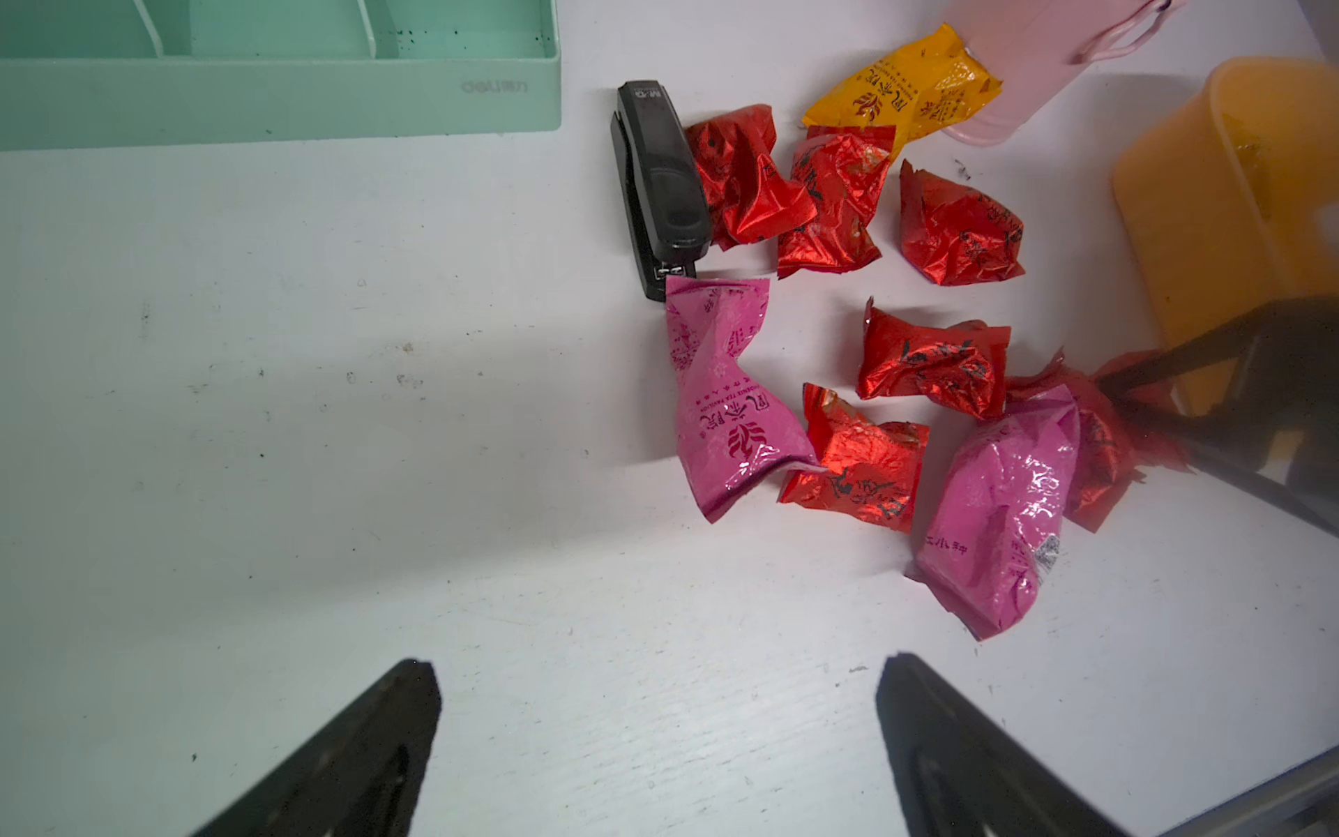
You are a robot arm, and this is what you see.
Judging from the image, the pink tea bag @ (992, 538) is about 0.113 metres long.
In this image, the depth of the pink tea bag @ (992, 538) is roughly 0.208 metres.
